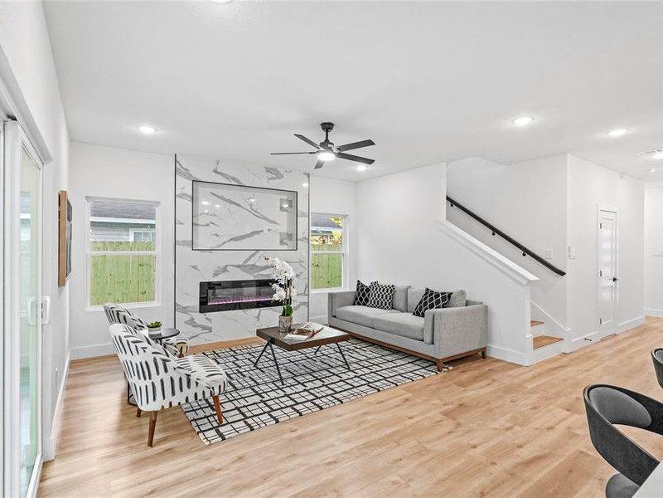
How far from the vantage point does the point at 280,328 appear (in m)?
4.28

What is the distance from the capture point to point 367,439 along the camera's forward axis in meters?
2.81

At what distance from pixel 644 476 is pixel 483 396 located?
8.46ft

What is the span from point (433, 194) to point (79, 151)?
495 centimetres

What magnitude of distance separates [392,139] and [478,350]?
2.92 metres

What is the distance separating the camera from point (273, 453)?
2.61m

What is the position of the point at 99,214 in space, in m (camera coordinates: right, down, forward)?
(-3.10, -0.46, 4.96)

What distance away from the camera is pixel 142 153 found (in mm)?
5158

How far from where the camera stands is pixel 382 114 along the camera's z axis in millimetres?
3666

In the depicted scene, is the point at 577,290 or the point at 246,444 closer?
the point at 246,444

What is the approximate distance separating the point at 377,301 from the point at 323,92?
3594mm

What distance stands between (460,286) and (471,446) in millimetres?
2925

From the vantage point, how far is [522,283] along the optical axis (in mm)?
4593

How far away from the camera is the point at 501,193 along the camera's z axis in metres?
5.96

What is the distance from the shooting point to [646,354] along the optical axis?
16.4 ft

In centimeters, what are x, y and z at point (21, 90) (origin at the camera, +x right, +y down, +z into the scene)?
(-128, -66, 154)

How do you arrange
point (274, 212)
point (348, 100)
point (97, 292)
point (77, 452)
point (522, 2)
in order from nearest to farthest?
point (522, 2) → point (77, 452) → point (348, 100) → point (97, 292) → point (274, 212)

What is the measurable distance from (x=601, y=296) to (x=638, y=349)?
2.88 ft

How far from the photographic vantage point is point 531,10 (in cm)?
206

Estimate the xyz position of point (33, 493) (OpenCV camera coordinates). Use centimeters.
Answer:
(-168, 138, 210)

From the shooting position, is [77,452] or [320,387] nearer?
[77,452]

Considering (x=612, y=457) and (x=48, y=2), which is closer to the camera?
(x=612, y=457)

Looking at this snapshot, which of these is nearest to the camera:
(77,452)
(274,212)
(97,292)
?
(77,452)
